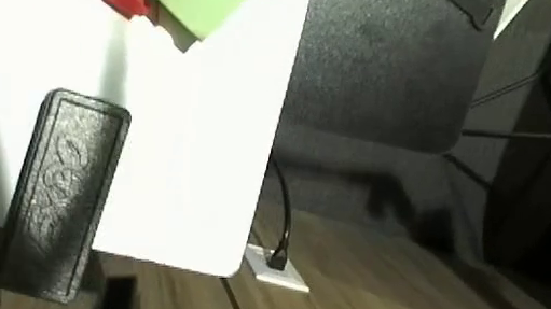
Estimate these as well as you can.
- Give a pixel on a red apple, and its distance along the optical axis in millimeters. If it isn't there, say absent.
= absent
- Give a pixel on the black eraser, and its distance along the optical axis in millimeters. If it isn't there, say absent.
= (65, 199), 479 mm
